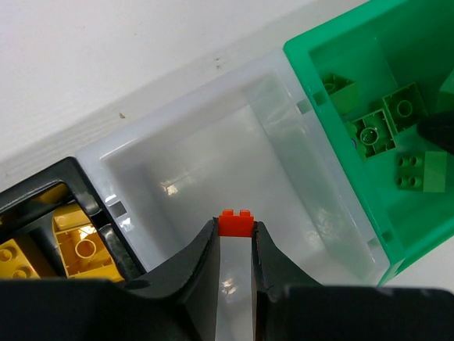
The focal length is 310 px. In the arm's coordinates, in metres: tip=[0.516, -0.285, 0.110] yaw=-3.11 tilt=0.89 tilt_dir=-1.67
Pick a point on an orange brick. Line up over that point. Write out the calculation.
Orange brick: pixel (235, 224)
Spot straight below the gripper: (236, 226)
Gap right in the image ≈ -0.003 m
Gap up in the image ≈ 0.002 m
Image right, in the arm's axes = (cos(yaw), sin(yaw)) = (cos(-3.11), sin(-3.11)) = (-1.000, -0.032)
Image up, in the arm's axes = (-sin(yaw), cos(yaw)) = (0.032, -1.000)
Move = gap right * image right + gap up * image up = -0.003 * (-1.000, -0.032) + 0.002 * (0.032, -1.000) = (0.003, -0.002) m
New position = tip + move = (0.516, -0.285) + (0.003, -0.002) = (0.519, -0.287) m
Distance to move = sqrt(0.003^2 + (-0.002)^2) = 0.004 m
Lined up before the move (within 0.02 m)? 0.004 < 0.02, so yes
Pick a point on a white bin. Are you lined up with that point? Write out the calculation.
White bin: pixel (195, 149)
Spot straight below the gripper: (236, 226)
Gap right in the image ≈ -0.023 m
Gap up in the image ≈ 0.048 m
Image right, in the arm's axes = (cos(yaw), sin(yaw)) = (cos(-3.11), sin(-3.11)) = (-1.000, -0.032)
Image up, in the arm's axes = (-sin(yaw), cos(yaw)) = (0.032, -1.000)
Move = gap right * image right + gap up * image up = -0.023 * (-1.000, -0.032) + 0.048 * (0.032, -1.000) = (0.025, -0.047) m
New position = tip + move = (0.516, -0.285) + (0.025, -0.047) = (0.541, -0.332) m
Distance to move = sqrt(0.025^2 + (-0.047)^2) = 0.053 m
Lined up (within 0.02 m)? 0.053 >= 0.02, so no
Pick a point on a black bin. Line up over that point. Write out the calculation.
Black bin: pixel (47, 191)
Spot straight below the gripper: (236, 226)
Gap right in the image ≈ -0.095 m
Gap up in the image ≈ 0.016 m
Image right, in the arm's axes = (cos(yaw), sin(yaw)) = (cos(-3.11), sin(-3.11)) = (-1.000, -0.032)
Image up, in the arm's axes = (-sin(yaw), cos(yaw)) = (0.032, -1.000)
Move = gap right * image right + gap up * image up = -0.095 * (-1.000, -0.032) + 0.016 * (0.032, -1.000) = (0.096, -0.013) m
New position = tip + move = (0.516, -0.285) + (0.096, -0.013) = (0.612, -0.298) m
Distance to move = sqrt(0.096^2 + (-0.013)^2) = 0.097 m
Lined up before the move (within 0.02 m)? 0.097 >= 0.02, so no
